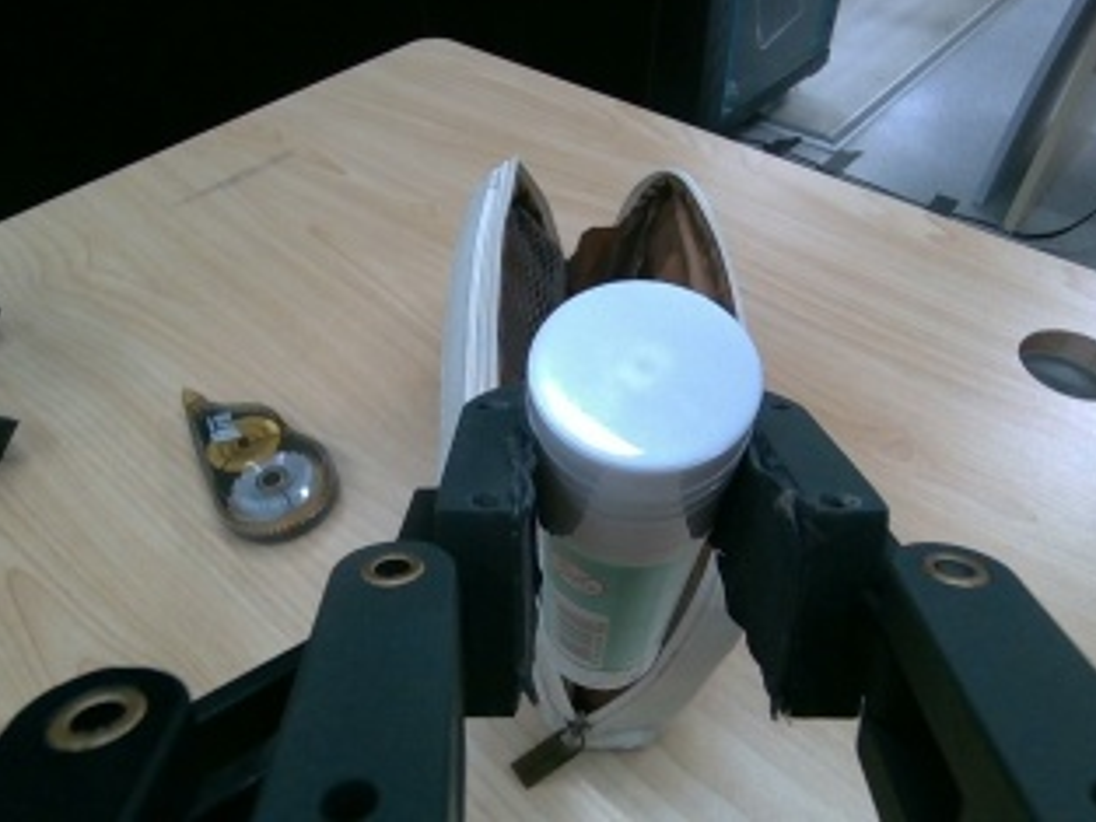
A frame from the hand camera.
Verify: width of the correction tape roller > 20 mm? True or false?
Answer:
True.
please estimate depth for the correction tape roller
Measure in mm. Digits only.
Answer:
319
